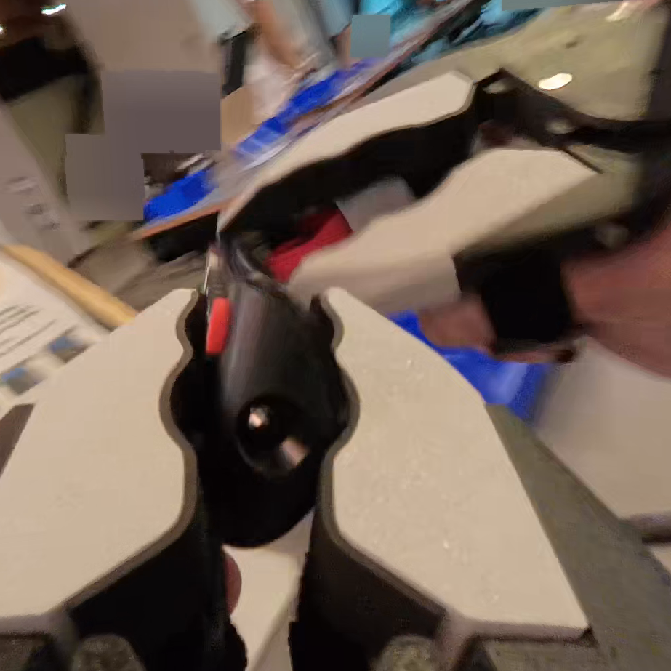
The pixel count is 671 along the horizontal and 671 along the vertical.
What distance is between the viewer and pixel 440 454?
0.085 m

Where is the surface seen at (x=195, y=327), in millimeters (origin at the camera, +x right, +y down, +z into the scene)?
(-29, -2, 114)

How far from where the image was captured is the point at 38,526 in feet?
0.222

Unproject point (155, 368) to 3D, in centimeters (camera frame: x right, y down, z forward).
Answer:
(-3.1, 0.5, 9.6)

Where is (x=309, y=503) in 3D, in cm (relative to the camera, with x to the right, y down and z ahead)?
(-0.5, 2.8, 9.7)

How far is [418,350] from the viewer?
0.107m

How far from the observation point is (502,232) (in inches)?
6.12

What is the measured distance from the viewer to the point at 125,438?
82 millimetres

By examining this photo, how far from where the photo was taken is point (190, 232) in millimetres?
2595

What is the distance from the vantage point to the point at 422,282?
0.530 feet

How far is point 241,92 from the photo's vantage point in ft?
8.902

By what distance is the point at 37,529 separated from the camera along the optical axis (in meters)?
0.067
